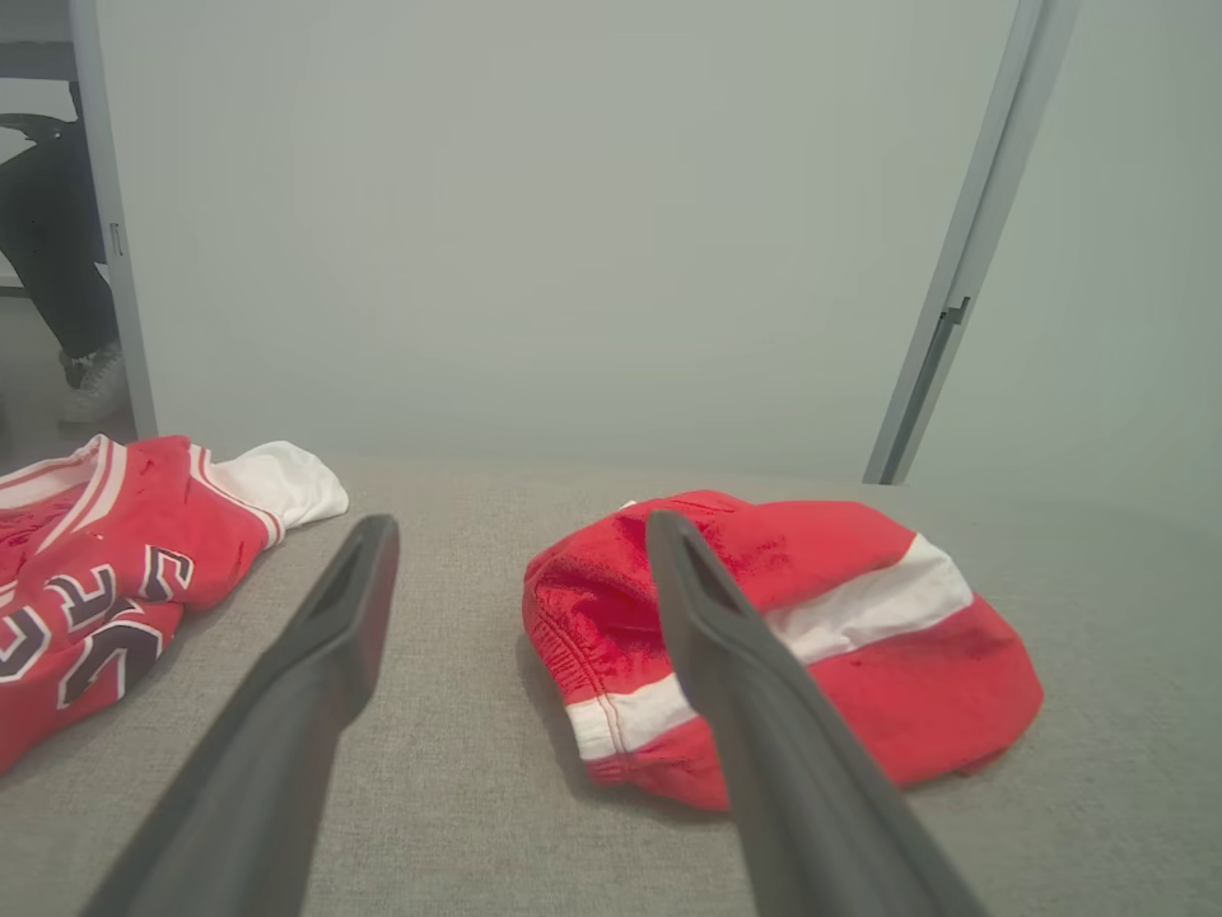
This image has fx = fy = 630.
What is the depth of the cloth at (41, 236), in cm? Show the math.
Real span ≈ 40.5 cm
Edges: (27, 149), (59, 342)
Span in the image = √((59 − 27)² + (342 − 149)²) = 196 px
Depth = focal length × real span / span in the image = 630 × 40.5 / 196 = 130.2 cm
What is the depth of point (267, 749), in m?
0.065
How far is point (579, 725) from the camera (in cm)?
22.7
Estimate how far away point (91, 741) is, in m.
0.234
